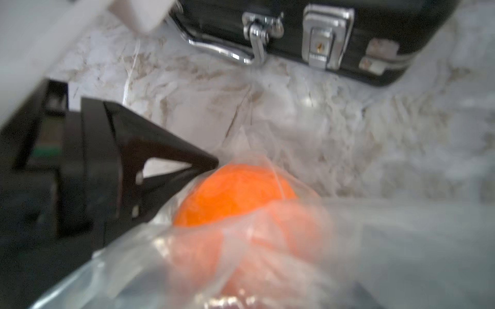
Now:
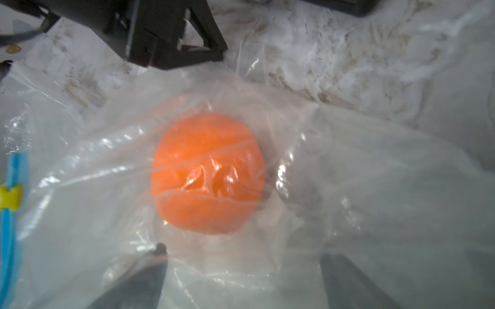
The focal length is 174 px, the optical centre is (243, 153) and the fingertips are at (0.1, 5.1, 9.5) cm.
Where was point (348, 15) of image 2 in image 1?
[363, 84]
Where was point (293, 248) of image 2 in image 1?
out of view
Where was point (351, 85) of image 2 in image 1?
[379, 180]
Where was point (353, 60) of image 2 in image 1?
[377, 145]
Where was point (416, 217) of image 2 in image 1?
out of view
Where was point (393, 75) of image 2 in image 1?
[434, 168]
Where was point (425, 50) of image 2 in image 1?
[472, 135]
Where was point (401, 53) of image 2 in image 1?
[440, 138]
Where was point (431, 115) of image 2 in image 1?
out of view
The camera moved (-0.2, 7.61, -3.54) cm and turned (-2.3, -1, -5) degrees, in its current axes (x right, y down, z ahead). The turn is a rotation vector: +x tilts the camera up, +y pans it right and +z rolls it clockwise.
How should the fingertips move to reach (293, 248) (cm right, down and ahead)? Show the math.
Same point in image 1: out of view, so can't triangulate
Estimated depth: about 13.6 cm
Right of the camera: about 3.9 cm
Down from the camera: about 6.9 cm
Offset = (right, down, depth) - fingertips = (3.9, 6.9, 13.6) - (0.1, 5.1, 9.5) = (3.8, 1.8, 4.1) cm
Between the fingers? no
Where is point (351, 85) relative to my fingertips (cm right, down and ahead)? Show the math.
Same point in image 1: (379, 180)
Lens distortion: small
With the camera's turn undone = (379, 180) rotated by (2.3, 1, 5) degrees = (380, 185)
Shift in y = 185 - 85 = 100 px
Pixels from centre = 185 - 153 = 32 px
Depth = (focal length * move down - pixels from centre * move ahead) / shift = (174 * 7.61 - 32 * (-3.54)) / 100 = (1324.14 - (-113.28)) / 100 = 1437.42 / 100 = 14.4 cm
Right of the camera: about 9.0 cm
Down from the camera: about -5.2 cm
Offset = (right, down, depth) - fingertips = (9.0, -5.2, 14.4) - (0.1, 5.1, 9.5) = (8.9, -10.3, 4.9) cm
Between the fingers? no
